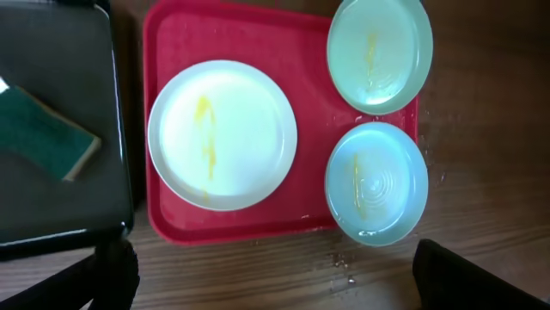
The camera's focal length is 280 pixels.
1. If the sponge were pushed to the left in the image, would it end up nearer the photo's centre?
No
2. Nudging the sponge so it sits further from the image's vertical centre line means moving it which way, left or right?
Left
